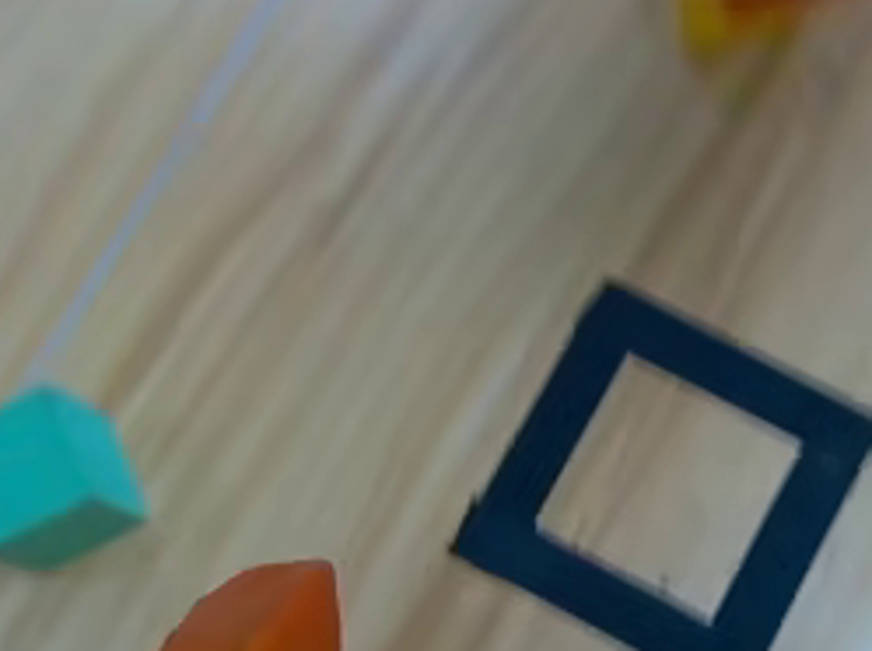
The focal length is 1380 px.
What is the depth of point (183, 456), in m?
0.447
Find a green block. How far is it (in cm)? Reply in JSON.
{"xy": [40, 477], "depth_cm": 40.8}
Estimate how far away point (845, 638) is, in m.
0.417
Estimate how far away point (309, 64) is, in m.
0.470
